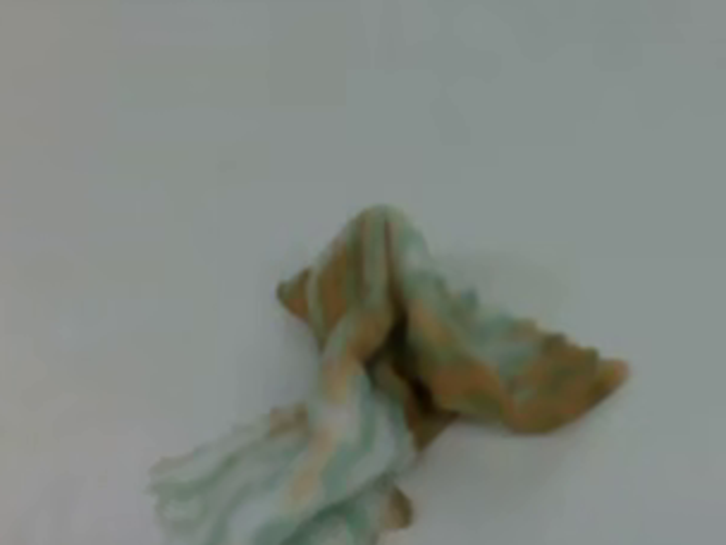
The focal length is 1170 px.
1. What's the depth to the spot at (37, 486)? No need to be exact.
32 cm
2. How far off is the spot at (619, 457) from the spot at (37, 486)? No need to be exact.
15 cm
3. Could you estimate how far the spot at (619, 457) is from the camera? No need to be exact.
31 cm
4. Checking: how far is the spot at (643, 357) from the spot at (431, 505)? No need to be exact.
8 cm
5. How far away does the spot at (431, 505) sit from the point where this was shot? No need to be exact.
30 cm
